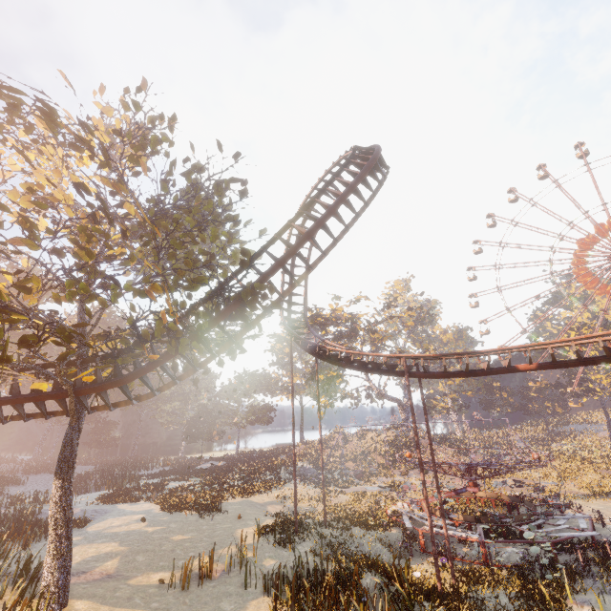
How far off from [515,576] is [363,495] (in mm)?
16193

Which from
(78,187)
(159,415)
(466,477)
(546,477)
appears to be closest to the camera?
(78,187)

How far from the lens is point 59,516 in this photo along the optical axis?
11000 mm

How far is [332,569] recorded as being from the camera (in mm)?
13312

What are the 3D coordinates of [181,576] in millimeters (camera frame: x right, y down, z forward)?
(-5425, 11877, 13406)

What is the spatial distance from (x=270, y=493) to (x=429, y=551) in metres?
15.7

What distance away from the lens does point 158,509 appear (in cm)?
2403

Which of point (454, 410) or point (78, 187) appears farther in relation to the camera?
point (454, 410)

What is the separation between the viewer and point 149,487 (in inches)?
1240

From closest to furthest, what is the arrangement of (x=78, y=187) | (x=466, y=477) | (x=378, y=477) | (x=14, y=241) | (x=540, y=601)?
(x=78, y=187), (x=14, y=241), (x=540, y=601), (x=466, y=477), (x=378, y=477)

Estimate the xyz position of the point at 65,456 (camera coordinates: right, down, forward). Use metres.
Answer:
(-9.06, 5.71, 11.53)

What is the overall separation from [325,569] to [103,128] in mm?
23097

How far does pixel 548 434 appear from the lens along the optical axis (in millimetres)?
61438

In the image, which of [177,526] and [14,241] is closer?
[14,241]

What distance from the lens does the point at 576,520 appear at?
20.1 metres

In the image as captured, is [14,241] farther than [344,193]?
No

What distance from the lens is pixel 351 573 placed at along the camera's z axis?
37.6 ft

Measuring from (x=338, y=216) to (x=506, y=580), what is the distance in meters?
17.1

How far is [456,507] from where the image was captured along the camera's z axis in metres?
23.2

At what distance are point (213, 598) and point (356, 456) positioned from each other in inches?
1605

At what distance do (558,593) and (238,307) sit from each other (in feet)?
54.7

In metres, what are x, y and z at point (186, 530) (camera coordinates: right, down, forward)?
(-7.35, 13.90, 18.89)

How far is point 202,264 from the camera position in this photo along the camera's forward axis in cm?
1406
